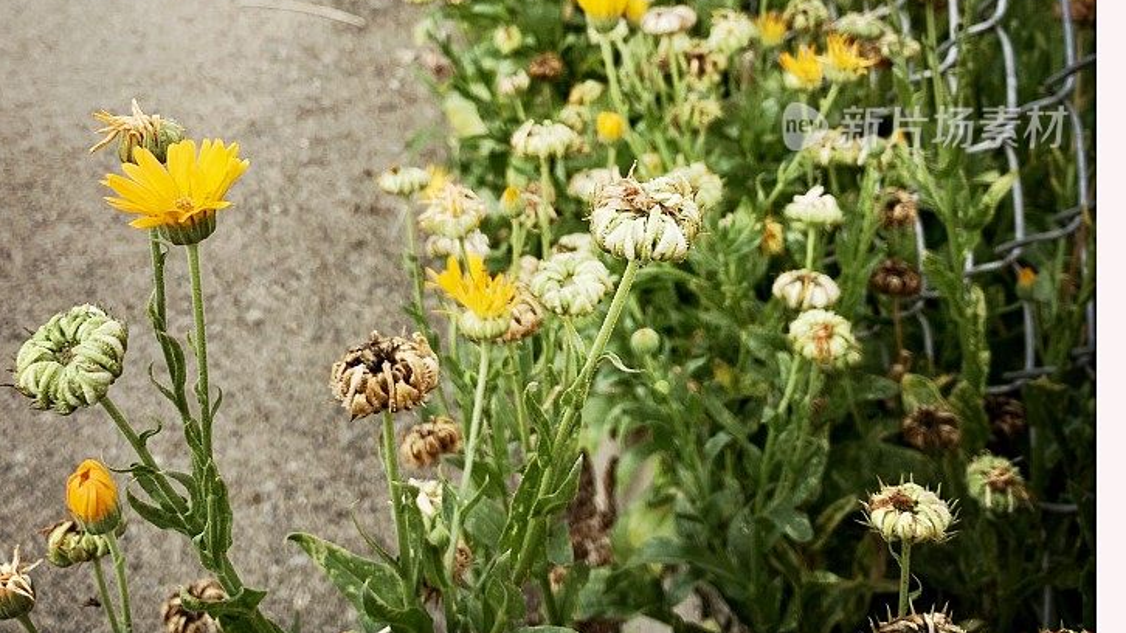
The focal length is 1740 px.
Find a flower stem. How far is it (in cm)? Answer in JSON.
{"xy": [467, 456], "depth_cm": 58.6}
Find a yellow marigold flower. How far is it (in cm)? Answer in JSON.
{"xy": [177, 188], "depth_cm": 54.1}
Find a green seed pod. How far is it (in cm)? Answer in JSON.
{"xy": [72, 360], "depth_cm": 54.1}
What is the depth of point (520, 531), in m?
0.58
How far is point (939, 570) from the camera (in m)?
0.69
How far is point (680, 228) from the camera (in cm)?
54.1
